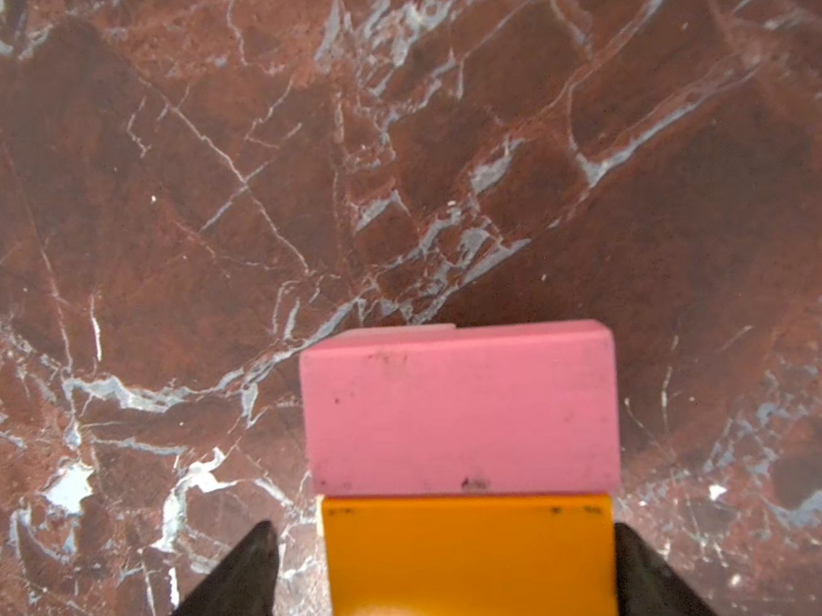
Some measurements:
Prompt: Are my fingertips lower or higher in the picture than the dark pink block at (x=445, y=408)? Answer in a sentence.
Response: In the picture, the fingertips appear lower than the dark pink block at (x=445, y=408).

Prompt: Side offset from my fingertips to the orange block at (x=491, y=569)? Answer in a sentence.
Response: The off-center distance of the orange block at (x=491, y=569) from the gripper centerline is 1.2 centimetres right.

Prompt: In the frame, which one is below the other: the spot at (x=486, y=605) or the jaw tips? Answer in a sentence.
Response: In the frame, the spot at (x=486, y=605) is below the jaw tips.

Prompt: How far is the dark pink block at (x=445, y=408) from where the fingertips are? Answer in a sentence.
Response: The dark pink block at (x=445, y=408) sits 3.4 centimetres from the gripper's fingertips.

